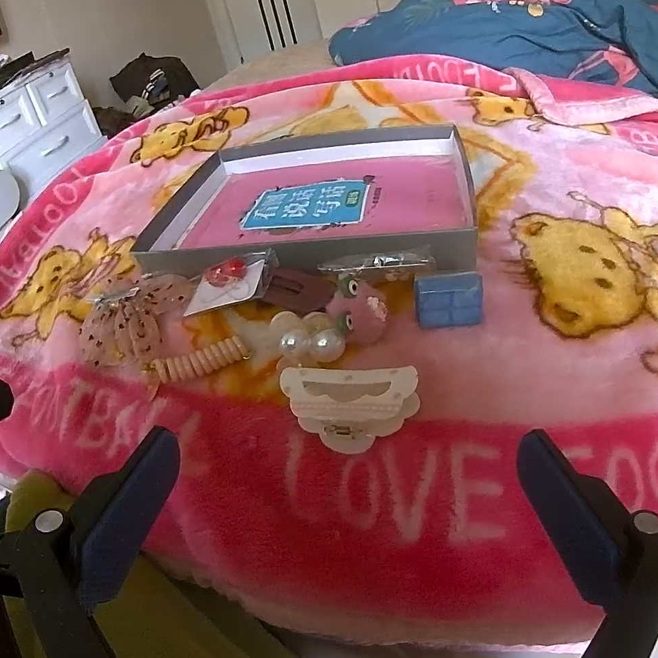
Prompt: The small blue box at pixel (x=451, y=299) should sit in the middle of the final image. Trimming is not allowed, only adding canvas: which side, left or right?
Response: right

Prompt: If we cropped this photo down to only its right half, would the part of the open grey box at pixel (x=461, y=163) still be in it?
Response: yes

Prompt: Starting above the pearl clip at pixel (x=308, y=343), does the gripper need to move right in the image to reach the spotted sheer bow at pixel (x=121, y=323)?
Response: no

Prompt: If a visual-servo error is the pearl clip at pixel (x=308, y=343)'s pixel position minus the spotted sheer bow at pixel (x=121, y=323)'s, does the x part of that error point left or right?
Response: right

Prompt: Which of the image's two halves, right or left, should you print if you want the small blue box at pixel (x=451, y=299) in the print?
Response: right

